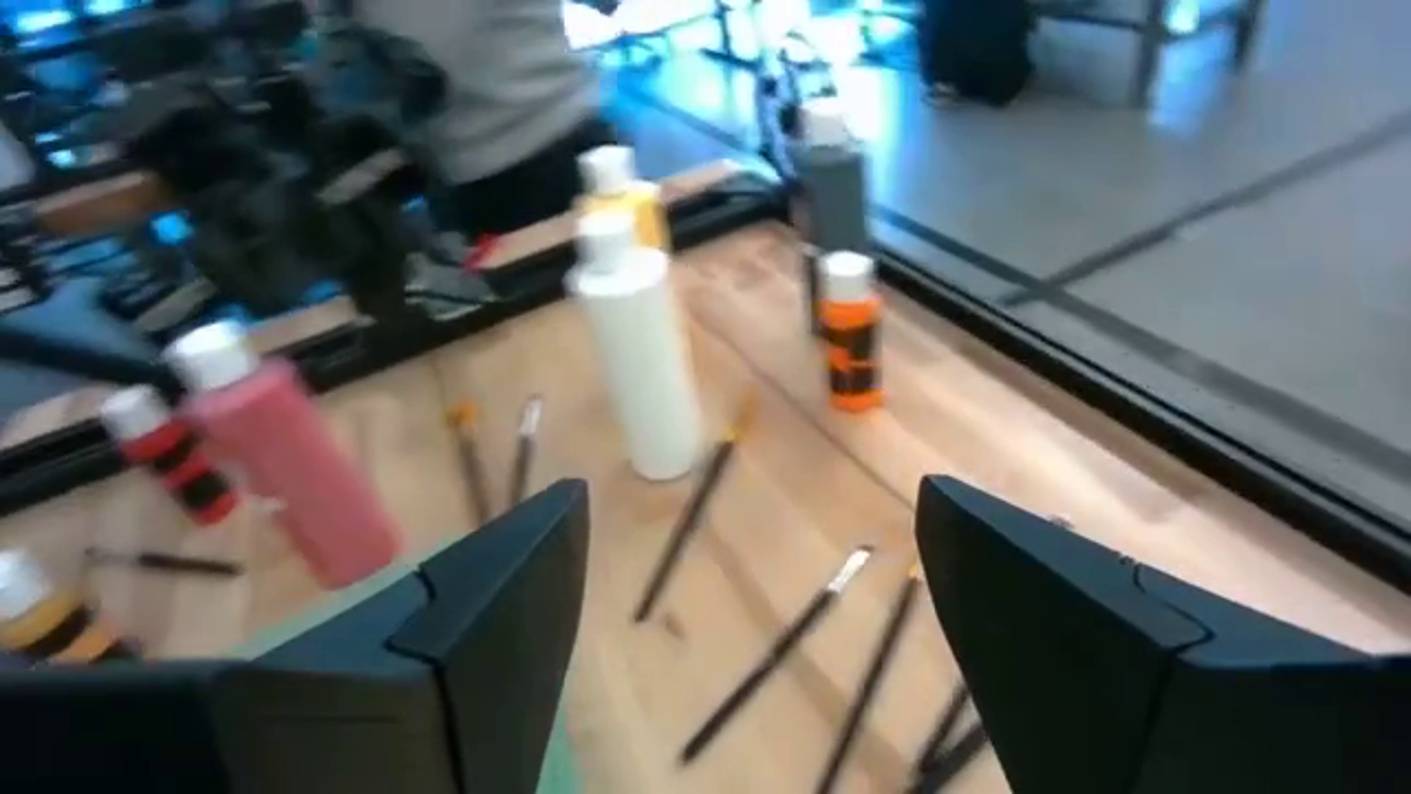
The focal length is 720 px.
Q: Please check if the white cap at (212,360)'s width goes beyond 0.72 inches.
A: Yes.
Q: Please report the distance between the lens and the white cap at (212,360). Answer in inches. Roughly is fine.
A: 13 inches.
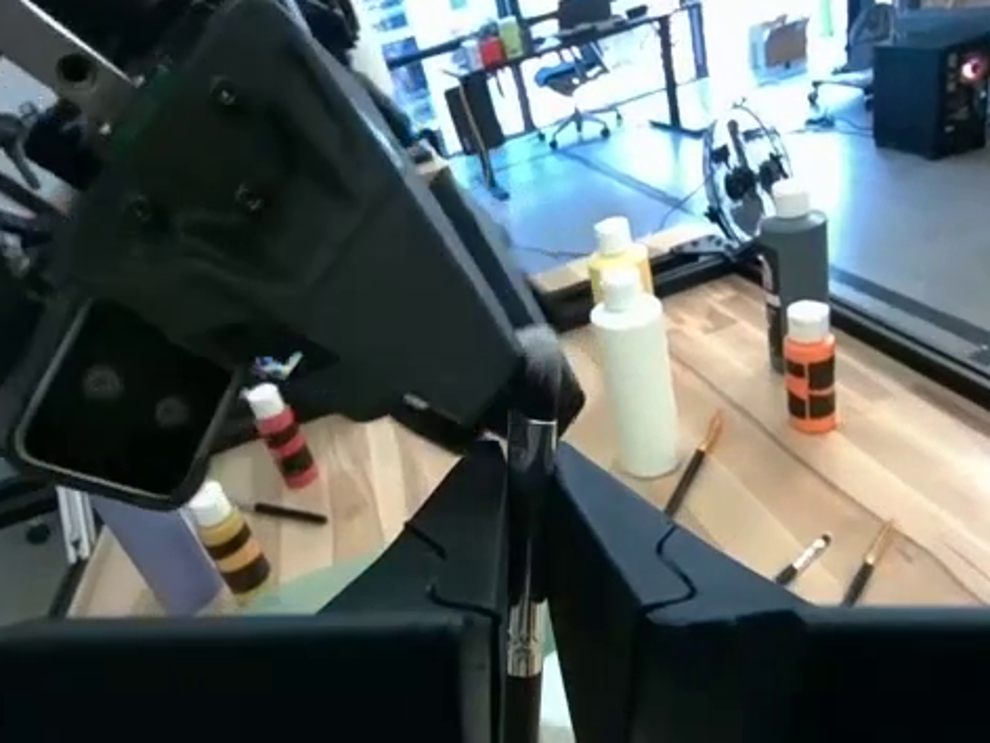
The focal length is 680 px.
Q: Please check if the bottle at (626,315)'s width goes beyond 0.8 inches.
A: Yes.
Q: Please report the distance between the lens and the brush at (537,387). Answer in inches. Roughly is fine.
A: 4 inches.
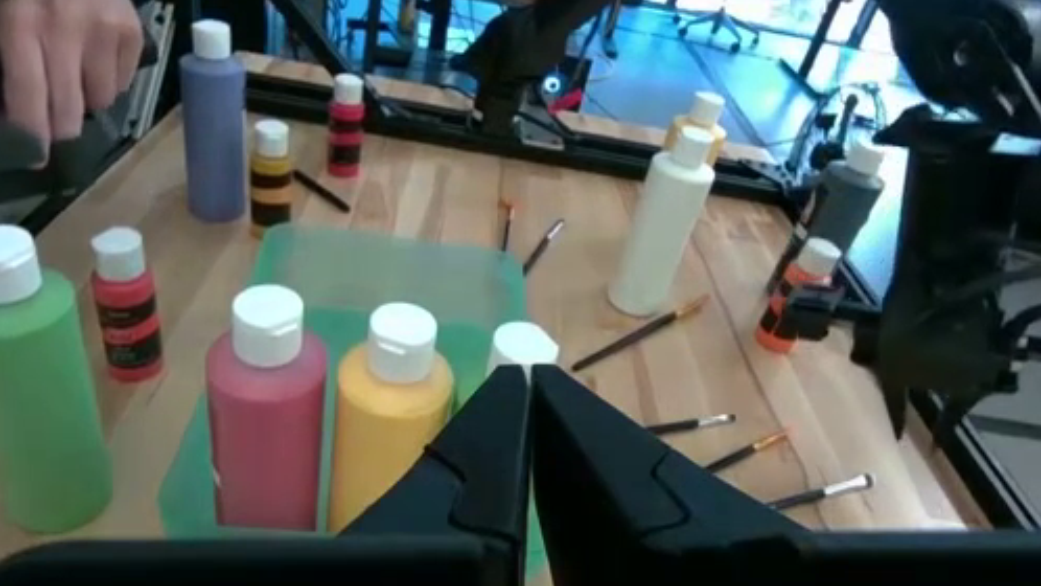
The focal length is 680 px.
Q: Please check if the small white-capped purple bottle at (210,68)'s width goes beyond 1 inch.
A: Yes.
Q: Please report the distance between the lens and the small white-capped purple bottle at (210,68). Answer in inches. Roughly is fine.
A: 21 inches.
